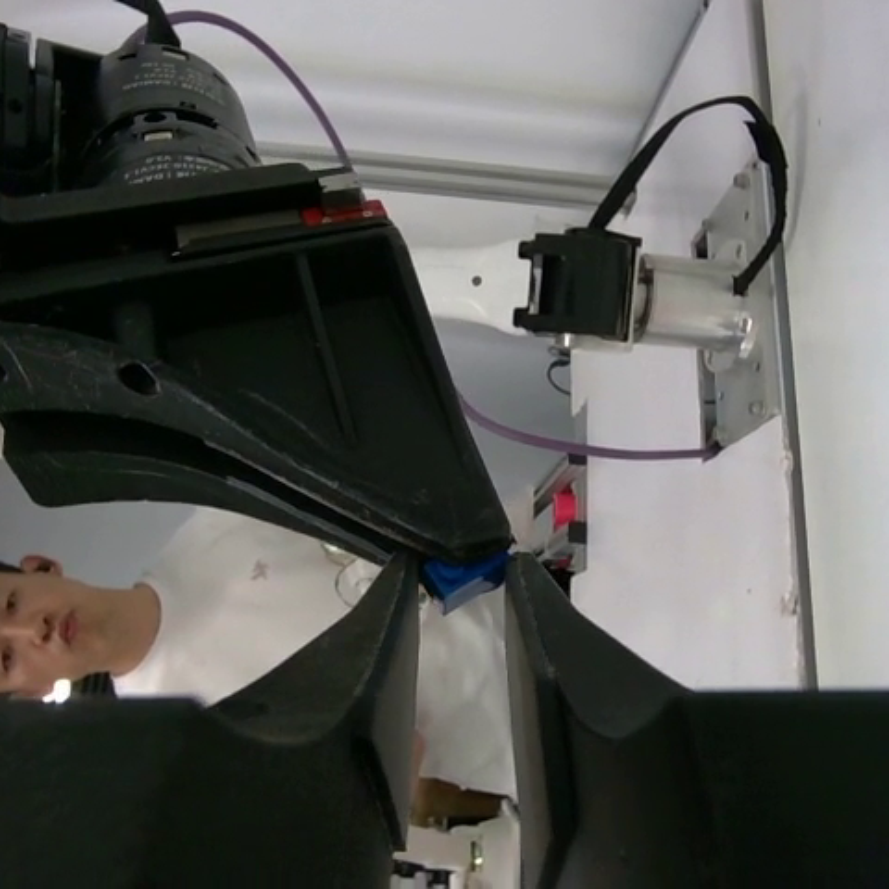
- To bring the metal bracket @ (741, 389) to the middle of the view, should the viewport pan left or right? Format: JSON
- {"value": "right"}
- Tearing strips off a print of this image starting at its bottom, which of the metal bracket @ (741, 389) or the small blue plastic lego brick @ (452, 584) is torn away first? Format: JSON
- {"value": "the small blue plastic lego brick"}
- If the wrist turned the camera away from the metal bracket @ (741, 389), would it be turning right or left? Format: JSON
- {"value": "left"}
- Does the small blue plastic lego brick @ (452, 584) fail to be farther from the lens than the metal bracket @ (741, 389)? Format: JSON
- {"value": "yes"}
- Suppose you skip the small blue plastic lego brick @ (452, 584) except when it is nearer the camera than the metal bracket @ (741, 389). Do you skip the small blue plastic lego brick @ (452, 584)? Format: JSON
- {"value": "no"}
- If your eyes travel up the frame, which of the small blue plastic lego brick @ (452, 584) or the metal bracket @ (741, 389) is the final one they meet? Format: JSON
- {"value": "the metal bracket"}
